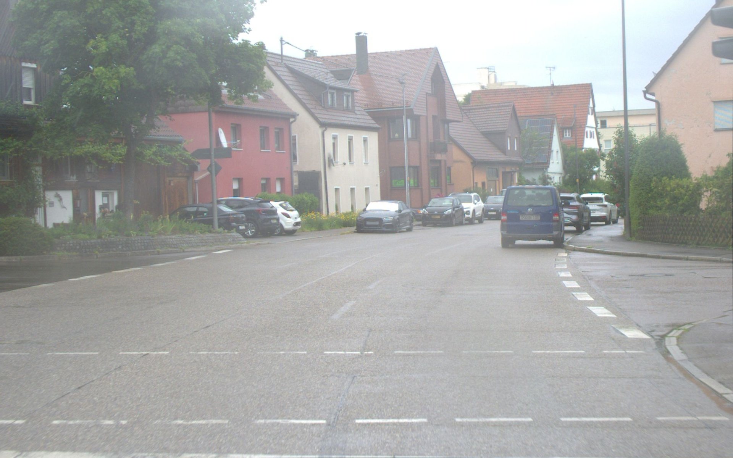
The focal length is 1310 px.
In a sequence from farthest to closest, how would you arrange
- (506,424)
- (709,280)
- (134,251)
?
(134,251) > (709,280) > (506,424)

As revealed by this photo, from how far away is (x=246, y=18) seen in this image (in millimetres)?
39201

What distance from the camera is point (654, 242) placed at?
3834 cm

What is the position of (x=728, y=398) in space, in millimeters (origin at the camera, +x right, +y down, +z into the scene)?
(2859, 1358, 10256)

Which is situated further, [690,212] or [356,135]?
[356,135]

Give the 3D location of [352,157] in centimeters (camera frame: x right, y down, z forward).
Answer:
(-60, -354, 6960)

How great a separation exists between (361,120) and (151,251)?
116ft

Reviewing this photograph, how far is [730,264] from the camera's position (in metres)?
30.8

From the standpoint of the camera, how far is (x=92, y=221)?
125ft

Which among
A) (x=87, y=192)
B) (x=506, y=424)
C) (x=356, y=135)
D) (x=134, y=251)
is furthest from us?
(x=356, y=135)

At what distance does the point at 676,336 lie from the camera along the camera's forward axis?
49.7 ft

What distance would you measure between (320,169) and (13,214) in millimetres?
27190

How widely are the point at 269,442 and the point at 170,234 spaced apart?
30727mm

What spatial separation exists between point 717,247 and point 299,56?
1552 inches

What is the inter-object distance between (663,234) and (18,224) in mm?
18382

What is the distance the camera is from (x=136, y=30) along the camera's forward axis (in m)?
37.5

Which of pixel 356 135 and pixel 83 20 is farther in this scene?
pixel 356 135

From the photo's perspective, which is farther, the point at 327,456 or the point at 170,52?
the point at 170,52

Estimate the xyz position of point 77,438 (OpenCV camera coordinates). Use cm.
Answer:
(-187, 139, 852)

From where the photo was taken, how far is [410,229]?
5879 cm

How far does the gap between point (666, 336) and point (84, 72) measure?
27.1 m

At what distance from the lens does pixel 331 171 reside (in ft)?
219

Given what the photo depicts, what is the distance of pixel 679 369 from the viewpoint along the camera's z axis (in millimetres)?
12155
